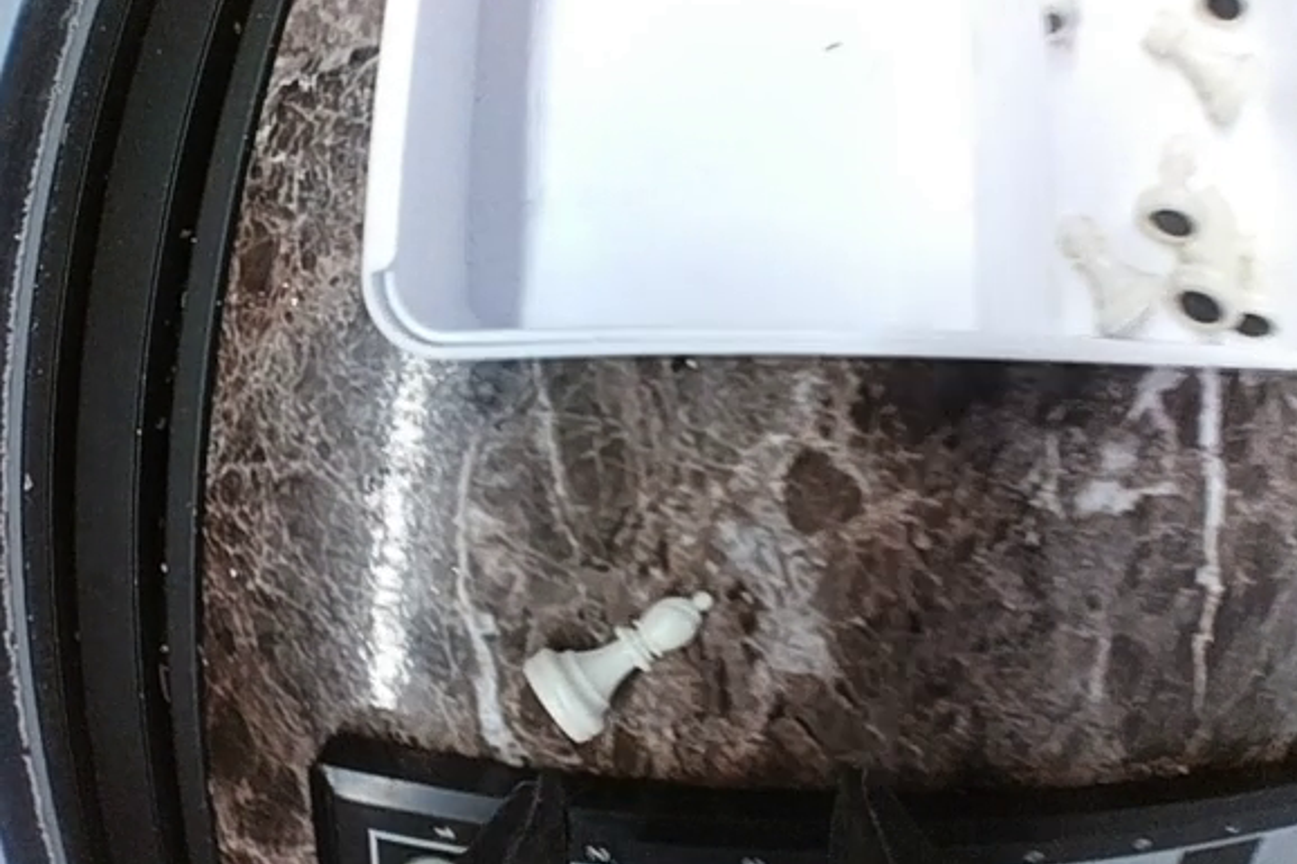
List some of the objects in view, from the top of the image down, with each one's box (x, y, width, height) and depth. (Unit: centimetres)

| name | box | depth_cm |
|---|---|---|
| white chess piece | [1144, 11, 110, 115] | 13.6 |
| white chess piece | [1135, 137, 70, 110] | 13.8 |
| white chess piece | [1059, 218, 103, 119] | 13.9 |
| white chess piece | [1236, 240, 41, 99] | 13.7 |
| white chess piece | [523, 595, 191, 148] | 15.1 |

